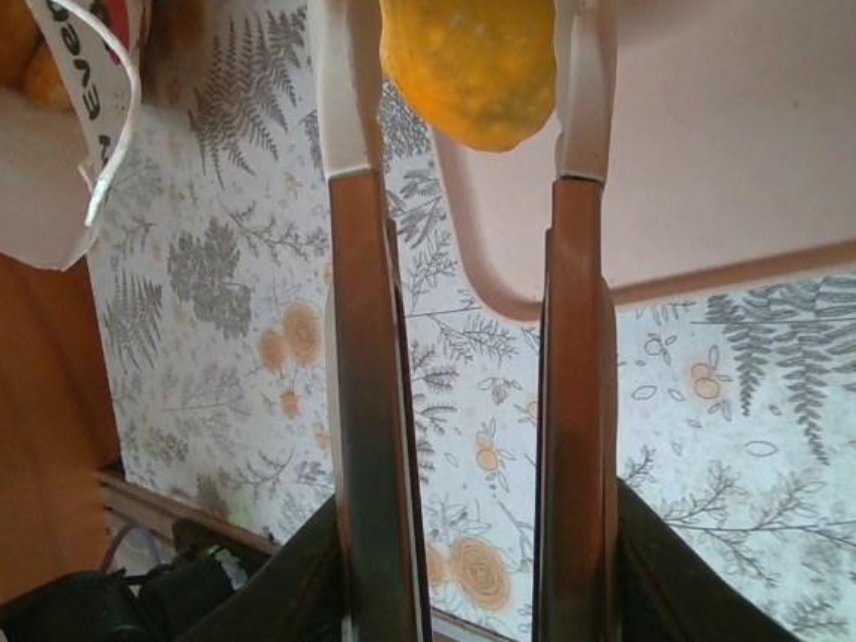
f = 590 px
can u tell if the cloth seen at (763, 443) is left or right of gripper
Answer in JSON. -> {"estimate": "right"}
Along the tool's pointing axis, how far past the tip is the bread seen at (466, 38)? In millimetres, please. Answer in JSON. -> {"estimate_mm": 74}
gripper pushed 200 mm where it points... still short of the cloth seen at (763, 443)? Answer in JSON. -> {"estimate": false}
